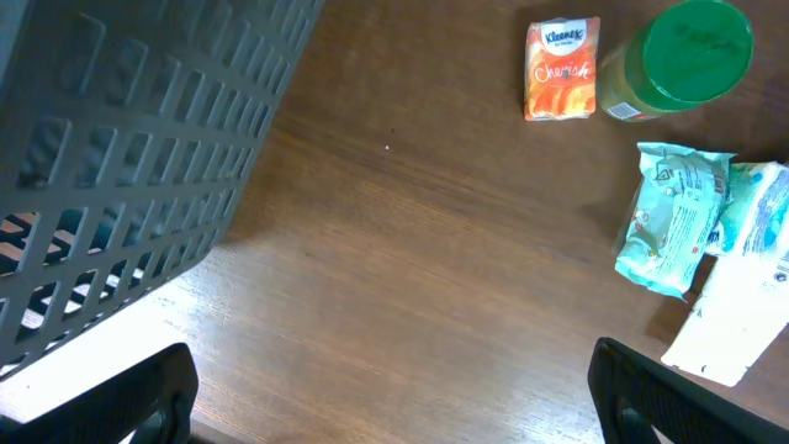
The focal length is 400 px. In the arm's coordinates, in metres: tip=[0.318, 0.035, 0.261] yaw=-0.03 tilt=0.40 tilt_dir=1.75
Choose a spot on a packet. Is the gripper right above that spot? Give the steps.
Packet: at (560, 38)
Spot straight below the gripper: (421, 242)
Offset right in the picture ≈ 0.109 m
Offset up in the picture ≈ 0.167 m
Picture right, in the arm's axes = (cos(yaw), sin(yaw)) = (cos(-0.03), sin(-0.03)) = (1.000, -0.030)
Picture up, in the arm's axes = (-sin(yaw), cos(yaw)) = (0.030, 1.000)
Move = offset right × picture right + offset up × picture up = 0.109 × (1.000, -0.030) + 0.167 × (0.030, 1.000) = (0.114, 0.164) m
Goal = tip + move = (0.318, 0.035) + (0.114, 0.164) = (0.432, 0.199) m
Length of the move = √(0.114² + 0.164²) = 0.200 m
Lined up (within 0.02 m)? 0.200 ≥ 0.02, so no
